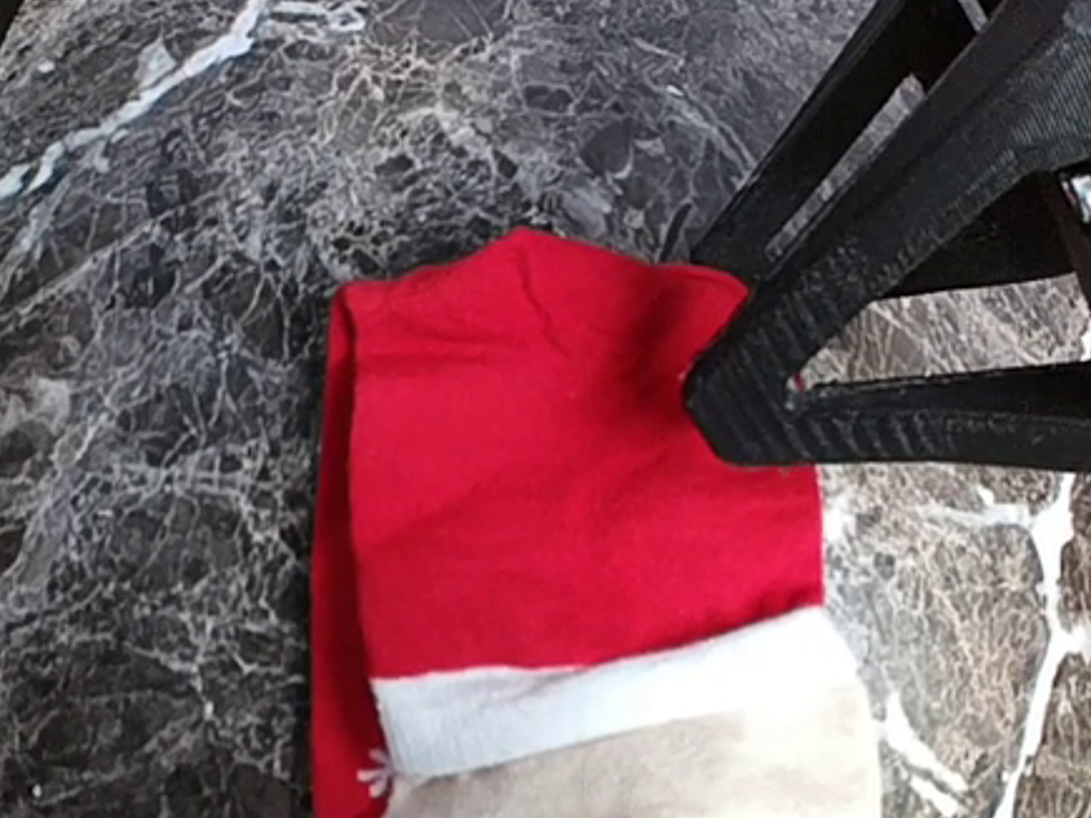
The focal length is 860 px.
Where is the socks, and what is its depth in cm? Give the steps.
Pixel: (565, 633)
Endpoints: (313, 665), (821, 609)
Size in the image = √((821 - 313)² + (665 - 609)²) = 511 px
Actual size ≈ 8.0 cm
Distance = focal length · actual size / size in the image = 860 · 8.0 / 511 = 13.5 cm
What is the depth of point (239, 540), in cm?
13.8
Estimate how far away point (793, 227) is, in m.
0.17
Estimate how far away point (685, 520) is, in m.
0.13
